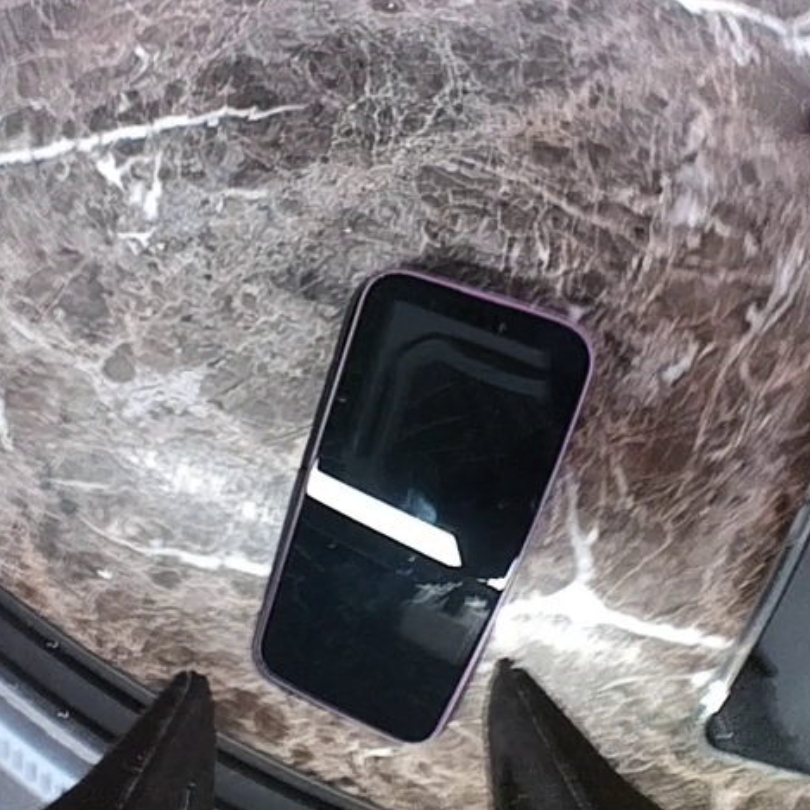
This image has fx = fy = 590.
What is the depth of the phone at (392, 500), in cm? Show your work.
True span ≈ 7.2 cm
Edges: (300, 471), (524, 543)
Span in the image = √((524 - 300)² + (543 - 471)²) = 235 px
Distance from the camera = focal length × true span / span in the image = 590 × 7.2 / 235 = 18.1 cm
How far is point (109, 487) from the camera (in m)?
0.225
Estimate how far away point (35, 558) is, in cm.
24.0
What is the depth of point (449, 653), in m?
0.171
